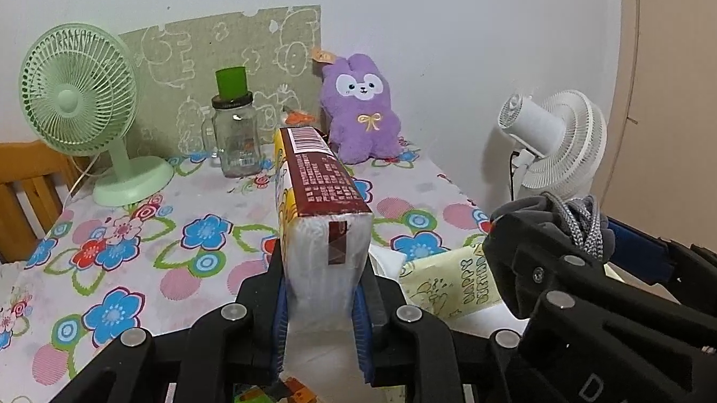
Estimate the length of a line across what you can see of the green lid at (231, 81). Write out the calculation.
Physical size ≈ 5.4 cm
Endpoints: (229, 67), (235, 99)
Size in the image = √((235 − 229)² + (99 − 67)²) = 33 px
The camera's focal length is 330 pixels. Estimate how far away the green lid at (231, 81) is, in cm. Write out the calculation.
Distance from the camera = focal length × physical size / size in the image = 330 × 5.4 / 33 = 54.0 cm
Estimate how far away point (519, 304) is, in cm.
10.4
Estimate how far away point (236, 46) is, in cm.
61.3
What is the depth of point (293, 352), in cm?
26.6
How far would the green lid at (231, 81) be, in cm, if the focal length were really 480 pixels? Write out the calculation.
Distance from the camera = focal length × physical size / size in the image = 480 × 5.4 / 33 = 78.5 cm
